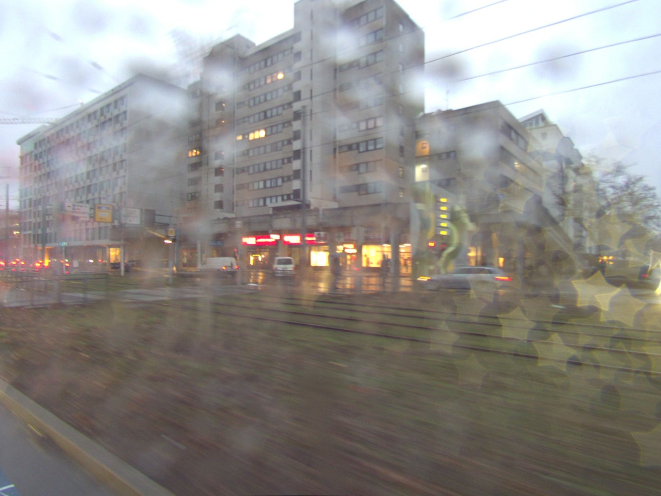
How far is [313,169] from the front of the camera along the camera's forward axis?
56.6m

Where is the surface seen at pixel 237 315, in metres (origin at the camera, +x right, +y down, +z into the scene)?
(-2.68, 1.89, 11.66)

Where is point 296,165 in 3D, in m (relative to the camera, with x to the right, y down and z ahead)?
(-4.93, -11.35, 58.32)

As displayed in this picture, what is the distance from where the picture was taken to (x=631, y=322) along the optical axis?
10912 mm

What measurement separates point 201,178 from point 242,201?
9524 millimetres

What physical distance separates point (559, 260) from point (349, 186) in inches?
1069

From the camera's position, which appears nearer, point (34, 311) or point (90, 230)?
point (34, 311)

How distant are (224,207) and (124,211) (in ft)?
83.9

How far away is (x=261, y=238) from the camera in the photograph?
54.8 metres

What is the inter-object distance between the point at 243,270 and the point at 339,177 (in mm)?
17979

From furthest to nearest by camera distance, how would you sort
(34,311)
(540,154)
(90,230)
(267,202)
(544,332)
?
(540,154) → (267,202) → (90,230) → (34,311) → (544,332)

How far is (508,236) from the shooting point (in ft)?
133

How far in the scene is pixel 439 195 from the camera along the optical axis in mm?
35320

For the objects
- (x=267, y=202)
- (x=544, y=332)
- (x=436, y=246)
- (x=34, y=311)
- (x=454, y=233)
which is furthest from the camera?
(x=267, y=202)

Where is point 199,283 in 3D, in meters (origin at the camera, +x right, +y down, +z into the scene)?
(-8.30, 2.21, 25.59)

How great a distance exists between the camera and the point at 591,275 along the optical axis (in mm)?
36543

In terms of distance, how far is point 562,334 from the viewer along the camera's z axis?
9.41 meters

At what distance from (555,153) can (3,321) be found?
84.6m

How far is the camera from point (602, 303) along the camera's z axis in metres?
15.4

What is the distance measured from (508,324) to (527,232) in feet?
102

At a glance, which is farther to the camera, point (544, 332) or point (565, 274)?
point (565, 274)

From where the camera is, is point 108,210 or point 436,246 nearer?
point 436,246

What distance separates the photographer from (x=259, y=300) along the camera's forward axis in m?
16.0
